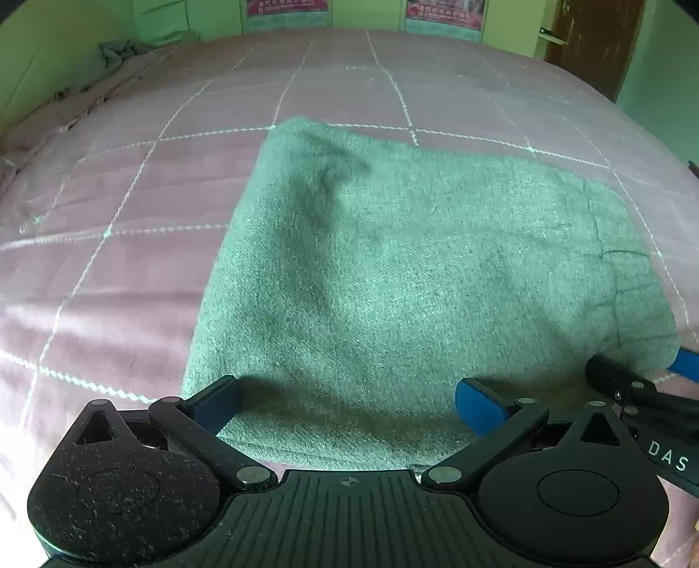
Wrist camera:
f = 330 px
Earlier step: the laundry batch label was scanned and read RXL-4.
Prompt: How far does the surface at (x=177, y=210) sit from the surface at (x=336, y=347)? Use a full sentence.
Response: The straight-line distance between the surface at (x=336, y=347) and the surface at (x=177, y=210) is 20.8 centimeters.

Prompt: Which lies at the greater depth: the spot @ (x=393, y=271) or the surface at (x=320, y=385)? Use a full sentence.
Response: Comparing the surface at (x=320, y=385) and the spot @ (x=393, y=271), the more distant object is the spot @ (x=393, y=271).

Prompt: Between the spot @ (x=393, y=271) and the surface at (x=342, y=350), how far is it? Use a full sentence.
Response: The spot @ (x=393, y=271) lies at a distance from the surface at (x=342, y=350) of about 5.8 centimeters.

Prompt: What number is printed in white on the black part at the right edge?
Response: It isn't a number; the white print is letters reading "DAS".

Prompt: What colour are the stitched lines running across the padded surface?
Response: White

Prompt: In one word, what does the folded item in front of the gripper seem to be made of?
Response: Fabric

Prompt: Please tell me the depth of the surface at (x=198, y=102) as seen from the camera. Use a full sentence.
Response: Relative to the camera, the surface at (x=198, y=102) sits at a depth of 40.6 centimeters.

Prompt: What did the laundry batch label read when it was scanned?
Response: RXL-4

